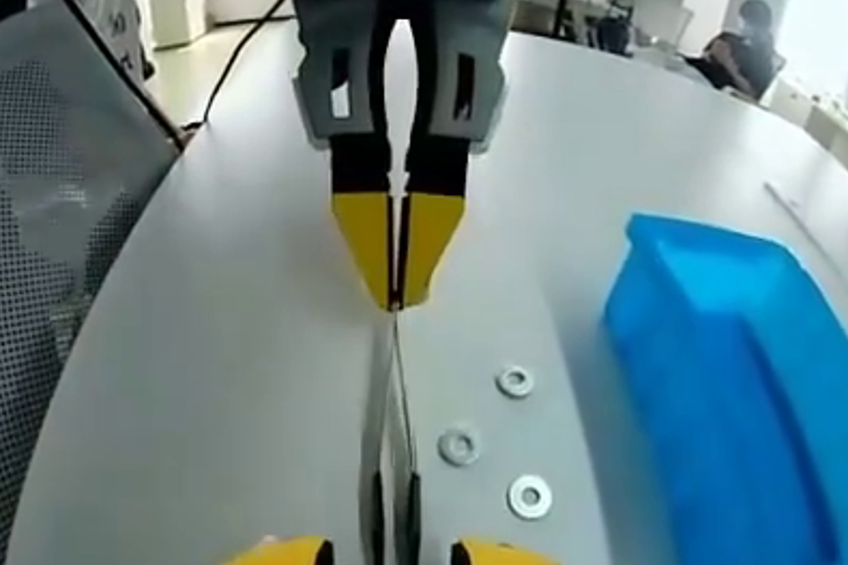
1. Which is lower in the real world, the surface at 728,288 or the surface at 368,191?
The surface at 728,288
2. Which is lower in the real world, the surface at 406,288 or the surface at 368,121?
The surface at 406,288
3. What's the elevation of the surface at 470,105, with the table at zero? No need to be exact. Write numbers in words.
Nine centimetres
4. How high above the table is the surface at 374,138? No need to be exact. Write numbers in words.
Seven centimetres
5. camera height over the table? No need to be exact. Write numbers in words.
Fourteen centimetres
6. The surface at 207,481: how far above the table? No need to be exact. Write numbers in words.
Zero centimetres
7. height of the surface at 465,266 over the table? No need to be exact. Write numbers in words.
Zero centimetres
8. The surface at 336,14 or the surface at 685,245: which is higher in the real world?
The surface at 336,14
